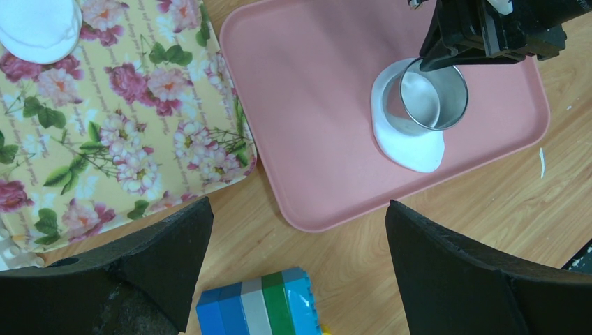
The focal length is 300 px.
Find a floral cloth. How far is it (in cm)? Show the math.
Location: (126, 139)
Opposite edges: (77, 45), (140, 216)
Apparent size = √((140 − 77)² + (216 − 45)²) = 182 px
Real size ≈ 16.0 cm
Depth = focal length × real size / apparent size = 300 × 16.0 / 182 = 26.4 cm
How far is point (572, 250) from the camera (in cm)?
34.4
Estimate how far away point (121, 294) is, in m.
0.073
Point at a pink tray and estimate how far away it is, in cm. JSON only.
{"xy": [309, 50], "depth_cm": 29.3}
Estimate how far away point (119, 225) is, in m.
0.267
